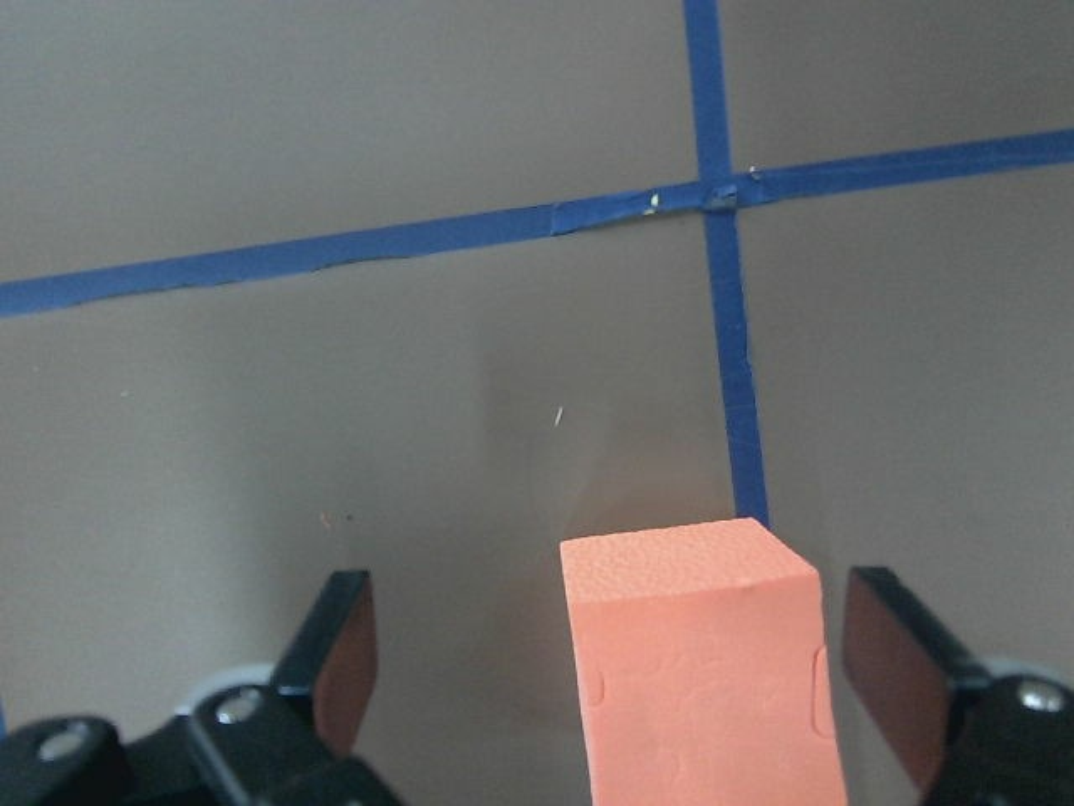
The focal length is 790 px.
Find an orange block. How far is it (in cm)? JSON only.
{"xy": [695, 620], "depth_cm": 18.0}
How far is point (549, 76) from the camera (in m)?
0.230
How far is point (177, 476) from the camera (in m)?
0.237
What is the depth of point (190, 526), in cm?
23.8
